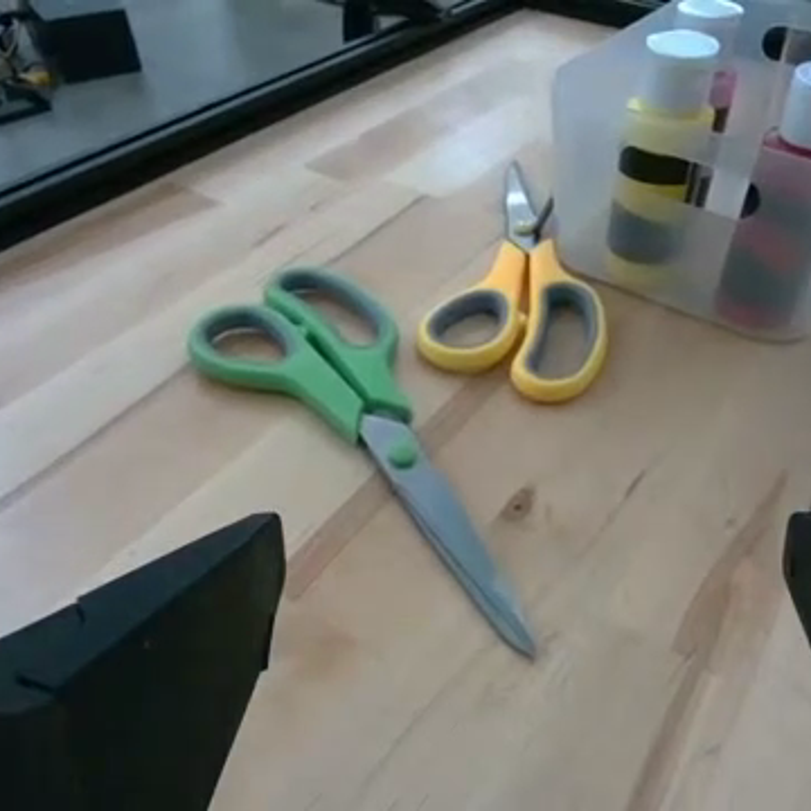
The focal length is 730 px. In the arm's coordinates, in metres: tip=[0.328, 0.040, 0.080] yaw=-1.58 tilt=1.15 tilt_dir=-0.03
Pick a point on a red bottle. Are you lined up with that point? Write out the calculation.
Red bottle: at (805, 147)
Where the gripper would land if lowered straight down: (497, 790)
Error right in the picture ≈ 0.109 m
Error up in the picture ≈ 0.185 m
Picture right, in the arm's axes = (cos(yaw), sin(yaw)) = (cos(-1.58), sin(-1.58)) = (-0.009, -1.000)
Picture up, in the arm's axes = (-sin(yaw), cos(yaw)) = (1.000, -0.009)
Move = error right * picture right + error up * picture up = 0.109 * (-0.009, -1.000) + 0.185 * (1.000, -0.009) = (0.184, -0.111) m
Target = tip + move = (0.328, 0.040) + (0.184, -0.111) = (0.512, -0.071) m
Distance to move = sqrt(0.184^2 + (-0.111)^2) = 0.215 m
Lined up (within 0.02 m)? 0.215 >= 0.02, so no
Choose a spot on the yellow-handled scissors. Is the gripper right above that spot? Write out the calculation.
Yellow-handled scissors: at (521, 316)
Where the gripper would land if lowered straight down: (497, 790)
Error right in the picture ≈ 0.014 m
Error up in the picture ≈ 0.181 m
Picture right, in the arm's axes = (cos(yaw), sin(yaw)) = (cos(-1.58), sin(-1.58)) = (-0.009, -1.000)
Picture up, in the arm's axes = (-sin(yaw), cos(yaw)) = (1.000, -0.009)
Move = error right * picture right + error up * picture up = 0.014 * (-0.009, -1.000) + 0.181 * (1.000, -0.009) = (0.181, -0.016) m
Target = tip + move = (0.328, 0.040) + (0.181, -0.016) = (0.509, 0.024) m
Distance to move = sqrt(0.181^2 + (-0.016)^2) = 0.182 m
Lined up (within 0.02 m)? 0.182 >= 0.02, so no
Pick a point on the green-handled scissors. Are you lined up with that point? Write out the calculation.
Green-handled scissors: at (345, 406)
Where the gripper would land if lowered straight down: (497, 790)
Error right in the picture ≈ -0.052 m
Error up in the picture ≈ 0.128 m
Picture right, in the arm's axes = (cos(yaw), sin(yaw)) = (cos(-1.58), sin(-1.58)) = (-0.009, -1.000)
Picture up, in the arm's axes = (-sin(yaw), cos(yaw)) = (1.000, -0.009)
Move = error right * picture right + error up * picture up = -0.052 * (-0.009, -1.000) + 0.128 * (1.000, -0.009) = (0.128, 0.051) m
Target = tip + move = (0.328, 0.040) + (0.128, 0.051) = (0.456, 0.091) m
Distance to move = sqrt(0.128^2 + 0.051^2) = 0.138 m
Lined up (within 0.02 m)? 0.138 >= 0.02, so no
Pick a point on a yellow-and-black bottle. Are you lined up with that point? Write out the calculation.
Yellow-and-black bottle: at (667, 113)
Where the gripper would land if lowered straight down: (497, 790)
Error right in the picture ≈ 0.066 m
Error up in the picture ≈ 0.214 m
Picture right, in the arm's axes = (cos(yaw), sin(yaw)) = (cos(-1.58), sin(-1.58)) = (-0.009, -1.000)
Picture up, in the arm's axes = (-sin(yaw), cos(yaw)) = (1.000, -0.009)
Move = error right * picture right + error up * picture up = 0.066 * (-0.009, -1.000) + 0.214 * (1.000, -0.009) = (0.213, -0.068) m
Target = tip + move = (0.328, 0.040) + (0.213, -0.068) = (0.541, -0.028) m
Distance to move = sqrt(0.213^2 + (-0.068)^2) = 0.224 m
Lined up (within 0.02 m)? 0.224 >= 0.02, so no
